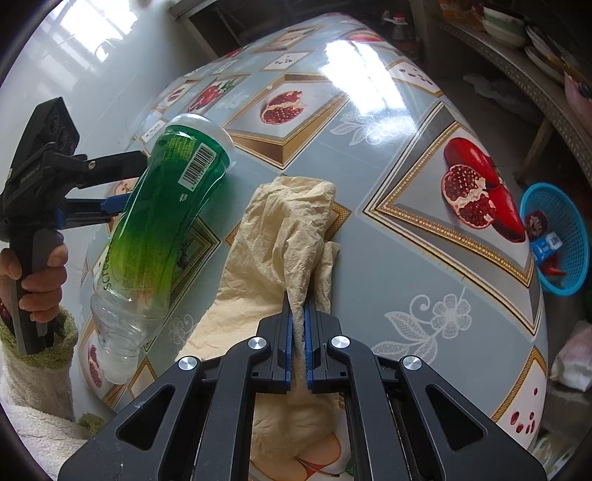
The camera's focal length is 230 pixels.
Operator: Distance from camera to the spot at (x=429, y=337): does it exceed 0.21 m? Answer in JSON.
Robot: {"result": false}
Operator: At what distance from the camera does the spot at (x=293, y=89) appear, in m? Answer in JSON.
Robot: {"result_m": 0.216}
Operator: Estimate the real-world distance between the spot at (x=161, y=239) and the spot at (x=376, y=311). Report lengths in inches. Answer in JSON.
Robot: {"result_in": 6.0}
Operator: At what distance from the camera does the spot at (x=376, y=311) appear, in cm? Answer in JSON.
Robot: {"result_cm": 11.0}
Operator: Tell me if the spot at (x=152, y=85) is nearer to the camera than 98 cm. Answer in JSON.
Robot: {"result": true}
